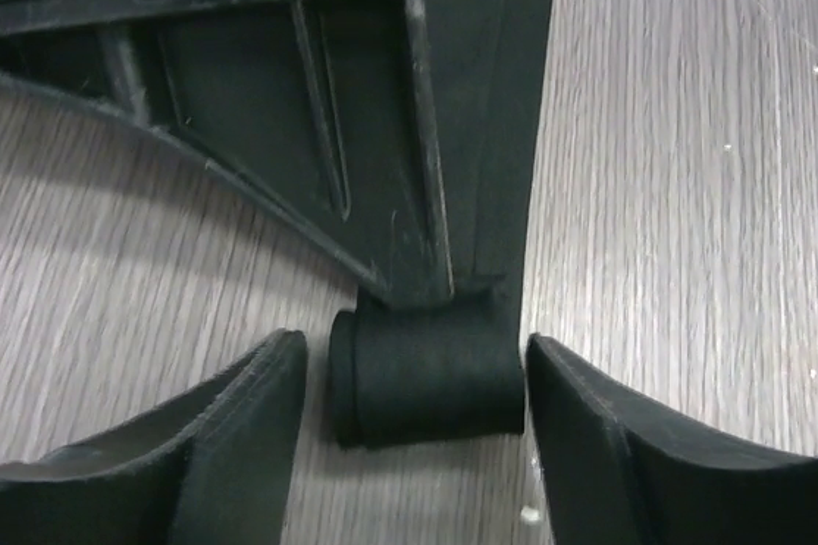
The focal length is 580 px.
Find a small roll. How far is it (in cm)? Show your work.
Location: (433, 373)
Edge pixels: (329, 381), (521, 364)
Apparent size = √((521 - 329)² + (381 - 364)²) = 193 px
Real size ≈ 4.7 cm
Depth = focal length · real size / apparent size = 580 · 4.7 / 193 = 14.1 cm
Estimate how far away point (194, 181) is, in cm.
16.4
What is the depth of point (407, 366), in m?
0.138
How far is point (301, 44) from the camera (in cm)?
11.5
